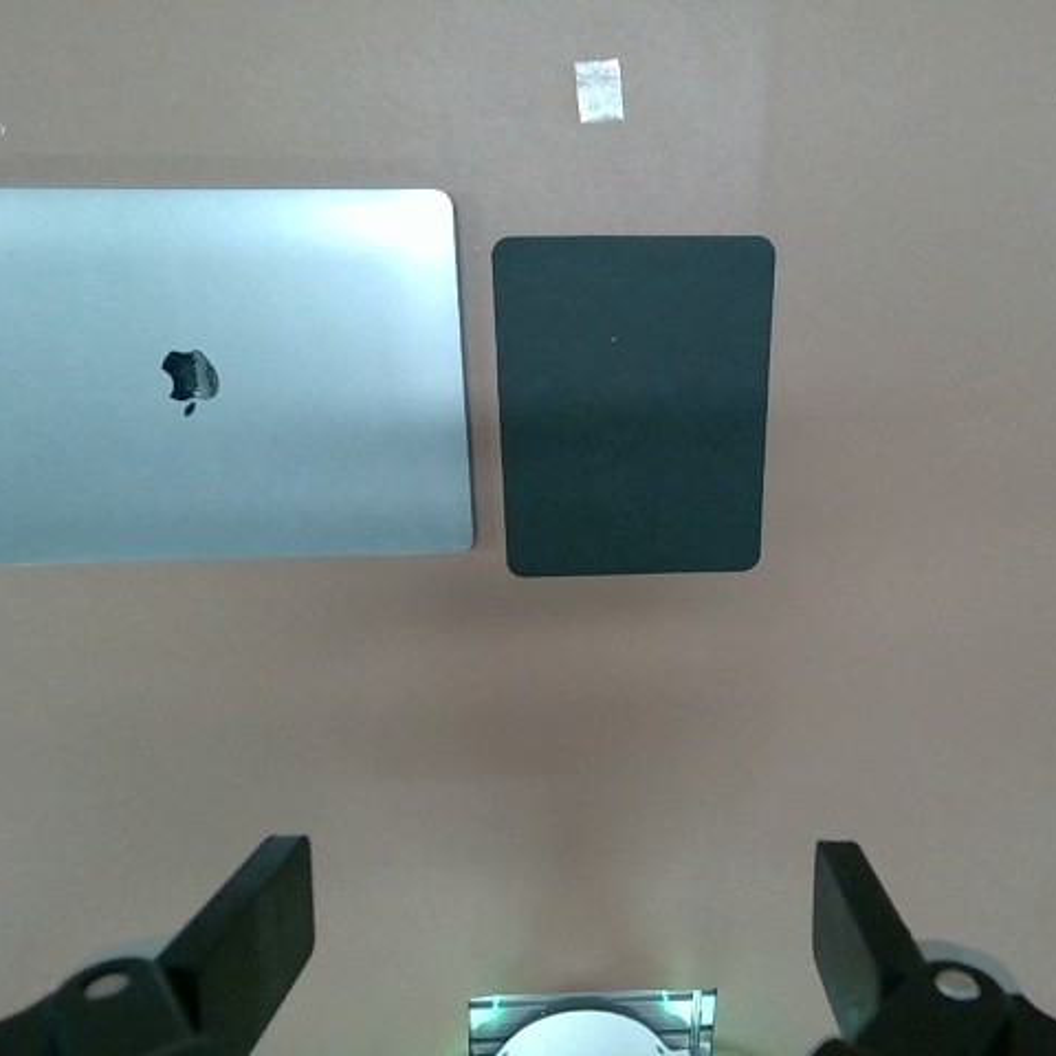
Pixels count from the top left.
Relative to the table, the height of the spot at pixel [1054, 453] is 0 centimetres.
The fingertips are 38 centimetres off the table.
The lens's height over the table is 51 centimetres.
